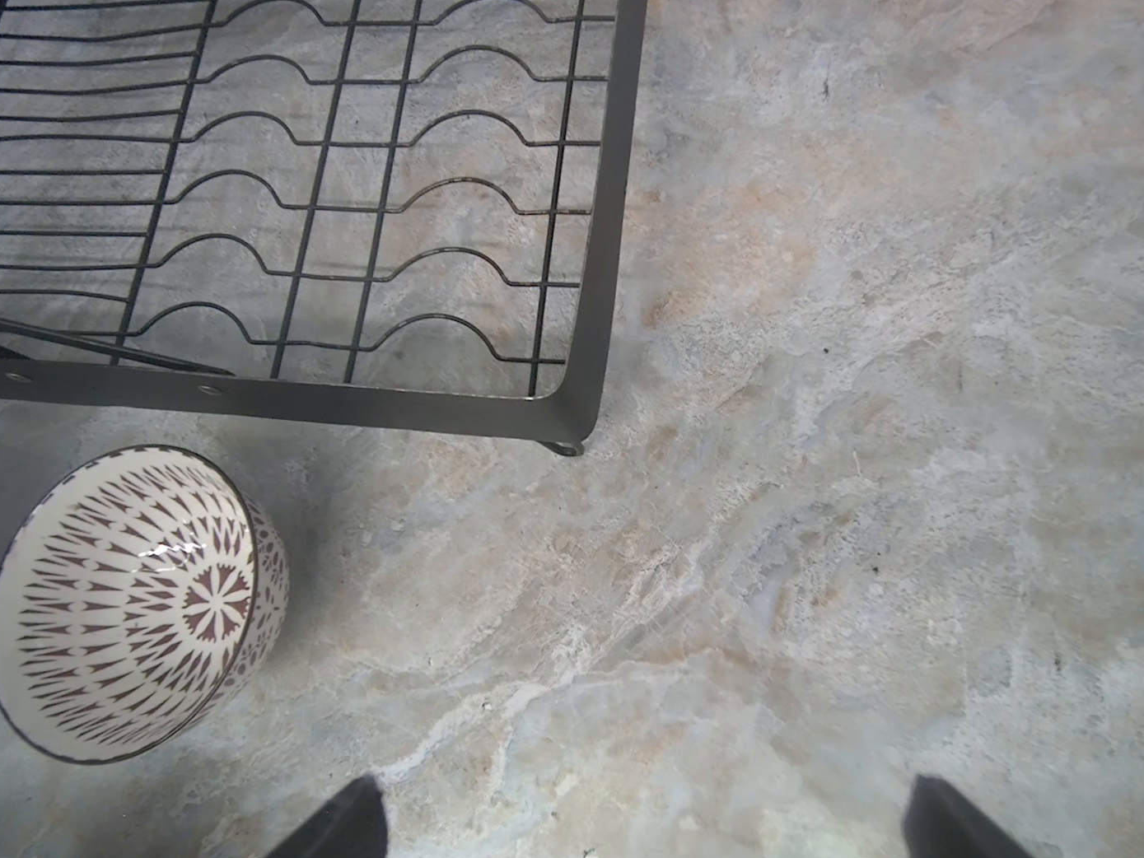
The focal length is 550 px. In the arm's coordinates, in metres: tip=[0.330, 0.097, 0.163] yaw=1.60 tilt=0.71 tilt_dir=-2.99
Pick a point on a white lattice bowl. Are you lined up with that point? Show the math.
White lattice bowl: at (142, 580)
Where the gripper would land if lowered straight down: (678, 703)
Gap right in the picture ≈ -0.247 m
Gap up in the picture ≈ 0.052 m
Picture right, in the arm's axes = (cos(yaw), sin(yaw)) = (cos(1.60), sin(1.60)) = (-0.029, 1.000)
Picture up, in the arm's axes = (-sin(yaw), cos(yaw)) = (-1.000, -0.029)
Move = gap right × picture right + gap up × picture up = -0.247 × (-0.029, 1.000) + 0.052 × (-1.000, -0.029) = (-0.045, -0.249) m
Goal = tip + move = (0.330, 0.097) + (-0.045, -0.249) = (0.285, -0.152) m
Distance to move = √((-0.045)² + (-0.249)²) = 0.253 m
Lined up (within 0.02 m)? 0.253 ≥ 0.02, so no
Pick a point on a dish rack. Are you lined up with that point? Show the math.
Dish rack: at (286, 209)
Where the gripper would land if lowered straight down: (678, 703)
Gap right in the picture ≈ -0.207 m
Gap up in the picture ≈ 0.238 m
Picture right, in the arm's axes = (cos(yaw), sin(yaw)) = (cos(1.60), sin(1.60)) = (-0.029, 1.000)
Picture up, in the arm's axes = (-sin(yaw), cos(yaw)) = (-1.000, -0.029)
Move = gap right × picture right + gap up × picture up = -0.207 × (-0.029, 1.000) + 0.238 × (-1.000, -0.029) = (-0.232, -0.214) m
Goal = tip + move = (0.330, 0.097) + (-0.232, -0.214) = (0.098, -0.117) m
Distance to move = √((-0.232)² + (-0.214)²) = 0.316 m
Lined up (within 0.02 m)? 0.316 ≥ 0.02, so no
